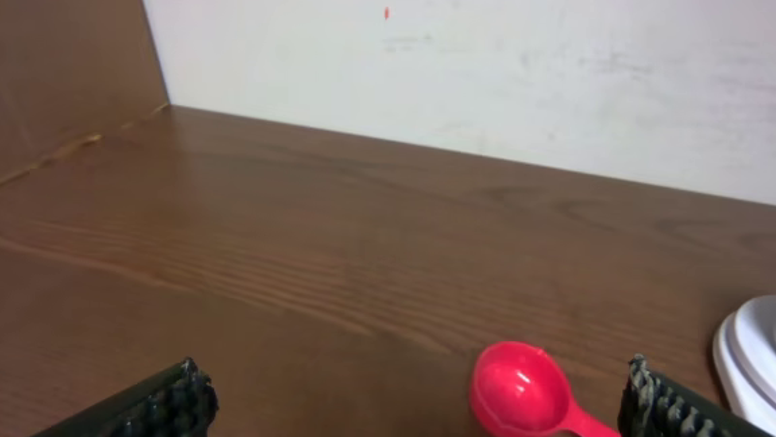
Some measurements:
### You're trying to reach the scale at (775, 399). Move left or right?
right

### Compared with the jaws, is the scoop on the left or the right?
right

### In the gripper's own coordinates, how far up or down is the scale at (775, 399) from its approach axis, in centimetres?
down: 14.9

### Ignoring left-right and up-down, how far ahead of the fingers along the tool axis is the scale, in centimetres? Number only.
13.9

